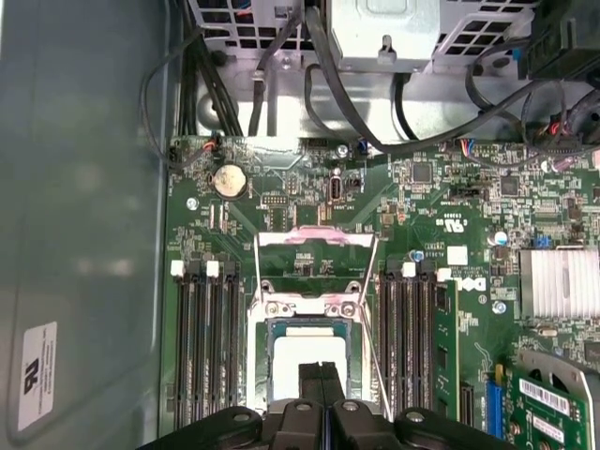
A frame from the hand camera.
Please determine how far apart point (x=232, y=256) and the cpu cover at (x=316, y=237) are.
(A) 23.5cm
(B) 2.5cm
(C) 11.2cm
(D) 5.3cm
(D) 5.3cm

How much is the distance from point (x=181, y=58) to point (x=96, y=245)?
(A) 33.8cm
(B) 16.1cm
(C) 3.7cm
(D) 7.7cm
(B) 16.1cm

Checking: how far is point (x=387, y=156) from point (x=167, y=77)?
(A) 30.3cm
(B) 15.0cm
(B) 15.0cm

i need the depth for point (x=387, y=156)
(A) 11.1cm
(B) 24.0cm
(B) 24.0cm

